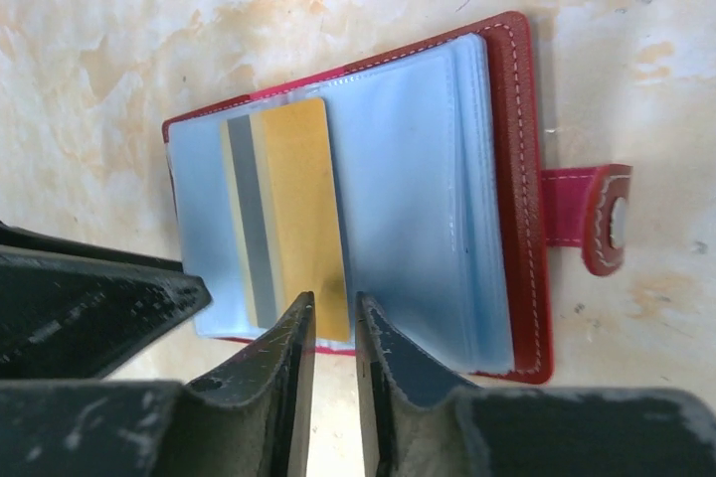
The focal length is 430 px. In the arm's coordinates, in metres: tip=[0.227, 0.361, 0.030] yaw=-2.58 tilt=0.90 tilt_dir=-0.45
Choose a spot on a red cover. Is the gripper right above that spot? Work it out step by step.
Red cover: at (503, 29)
Where the gripper would land: (340, 298)
Offset right in the picture ≈ 0.051 m
Offset up in the picture ≈ 0.081 m
Picture right, in the arm's axes = (cos(yaw), sin(yaw)) = (cos(-2.58), sin(-2.58)) = (-0.846, -0.533)
Picture up, in the arm's axes = (-sin(yaw), cos(yaw)) = (0.533, -0.846)
Move = offset right · picture right + offset up · picture up = 0.051 · (-0.846, -0.533) + 0.081 · (0.533, -0.846) = (0.000, -0.096) m
New position = tip + move = (0.227, 0.361) + (0.000, -0.096) = (0.227, 0.265) m
Distance to move = √(0.000² + (-0.096)²) = 0.096 m
Lined up (within 0.02 m)? 0.096 ≥ 0.02, so no
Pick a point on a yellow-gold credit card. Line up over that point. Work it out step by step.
Yellow-gold credit card: at (274, 141)
Where the gripper would land: (340, 298)
Offset right in the picture ≈ -0.026 m
Offset up in the picture ≈ 0.054 m
Picture right, in the arm's axes = (cos(yaw), sin(yaw)) = (cos(-2.58), sin(-2.58)) = (-0.846, -0.533)
Picture up, in the arm's axes = (-sin(yaw), cos(yaw)) = (0.533, -0.846)
Move = offset right · picture right + offset up · picture up = -0.026 · (-0.846, -0.533) + 0.054 · (0.533, -0.846) = (0.051, -0.032) m
New position = tip + move = (0.227, 0.361) + (0.051, -0.032) = (0.278, 0.329) m
Distance to move = √(0.051² + (-0.032)²) = 0.060 m
Already lined up (within 0.02 m)? 0.060 ≥ 0.02, so no
